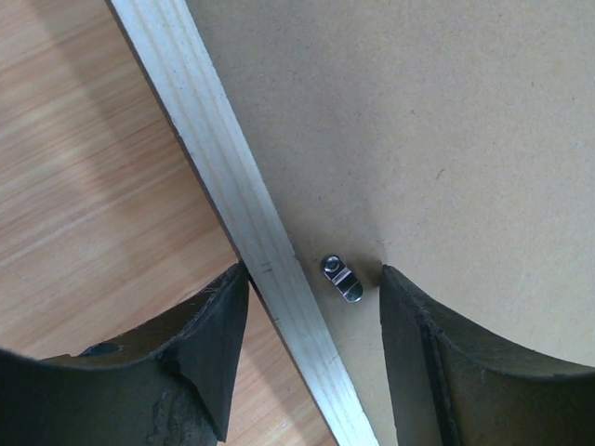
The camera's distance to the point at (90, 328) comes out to 6 inches.
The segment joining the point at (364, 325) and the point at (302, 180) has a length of 3 inches.
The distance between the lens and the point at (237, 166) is 5 inches.
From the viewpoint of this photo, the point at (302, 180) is 5 inches away.
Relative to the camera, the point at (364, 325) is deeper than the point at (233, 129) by 2 inches.
